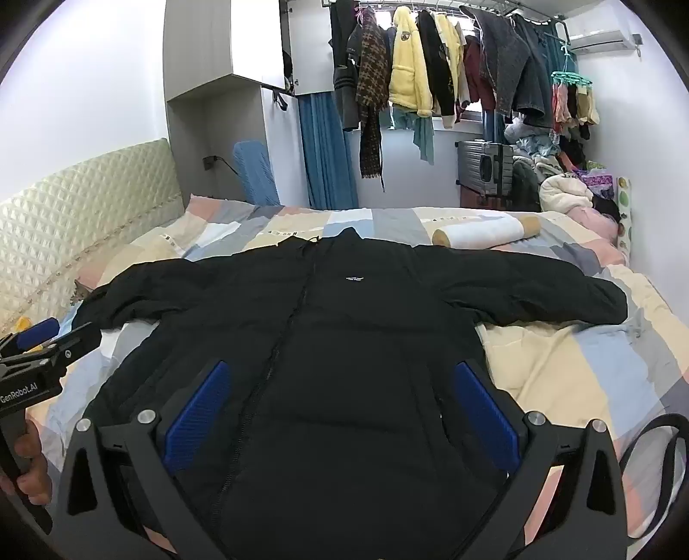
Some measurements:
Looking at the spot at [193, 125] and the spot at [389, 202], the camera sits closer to the spot at [193, 125].
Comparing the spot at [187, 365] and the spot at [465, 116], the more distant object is the spot at [465, 116].
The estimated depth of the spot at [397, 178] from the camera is 7.3 feet.
